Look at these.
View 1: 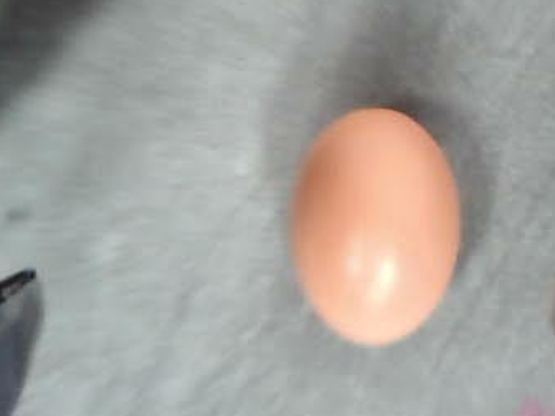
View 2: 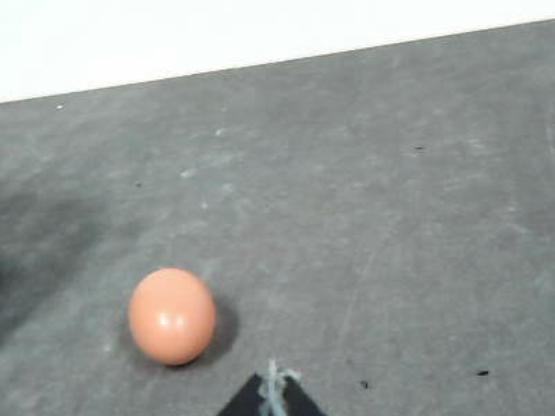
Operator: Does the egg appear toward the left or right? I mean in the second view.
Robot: Left
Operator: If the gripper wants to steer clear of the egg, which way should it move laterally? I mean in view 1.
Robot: Left
